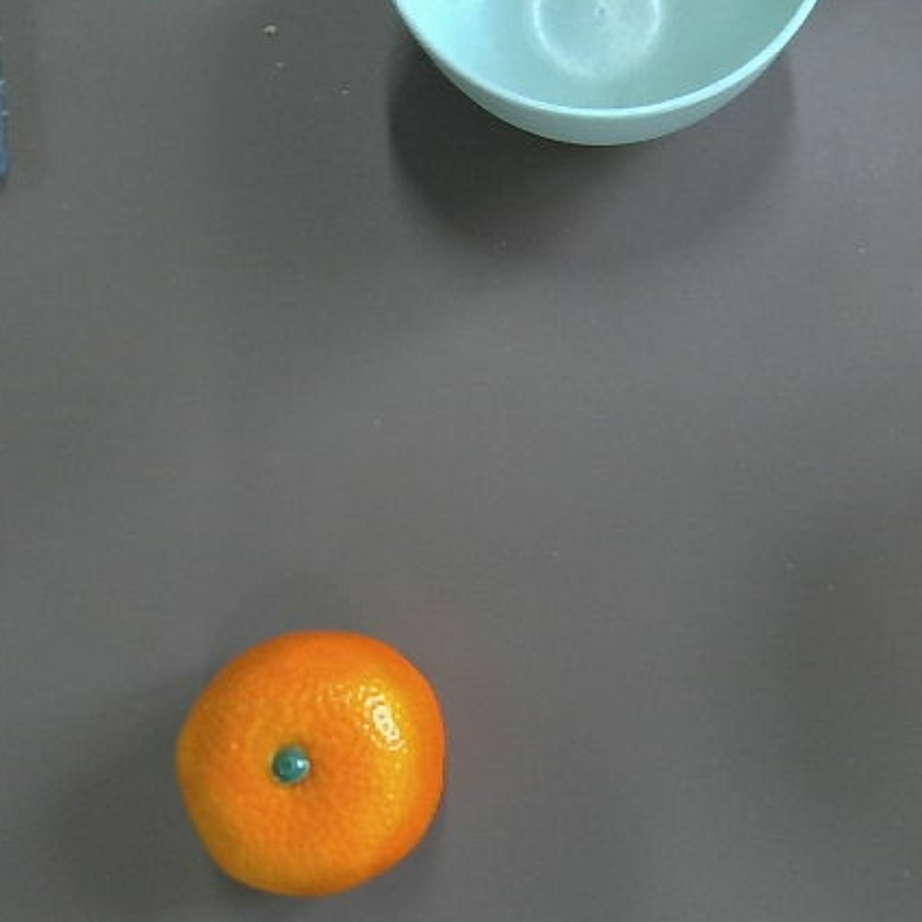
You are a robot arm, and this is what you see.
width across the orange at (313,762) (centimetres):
7.1
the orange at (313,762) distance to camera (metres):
0.258
